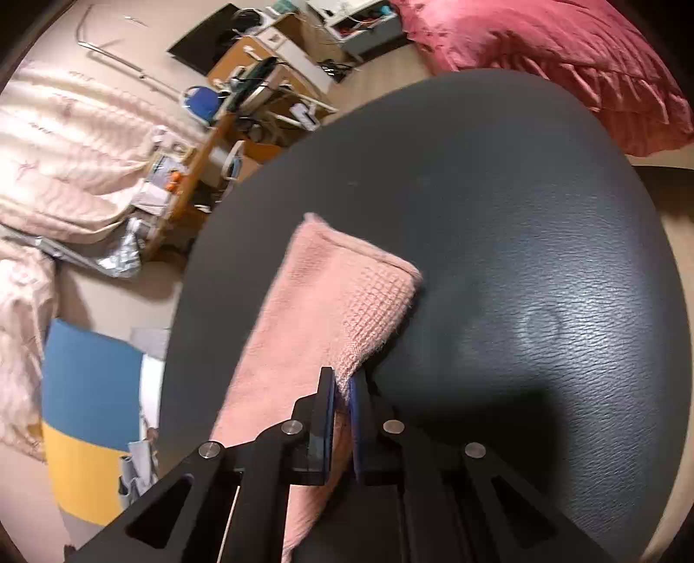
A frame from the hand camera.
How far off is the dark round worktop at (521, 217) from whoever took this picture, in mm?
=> 109 mm
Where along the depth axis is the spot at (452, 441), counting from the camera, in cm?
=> 10.2 cm
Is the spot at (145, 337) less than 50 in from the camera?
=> yes
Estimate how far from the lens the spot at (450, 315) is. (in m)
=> 0.122 m
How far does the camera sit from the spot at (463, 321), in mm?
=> 117 mm
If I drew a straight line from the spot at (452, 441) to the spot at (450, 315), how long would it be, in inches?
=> 2.4 in
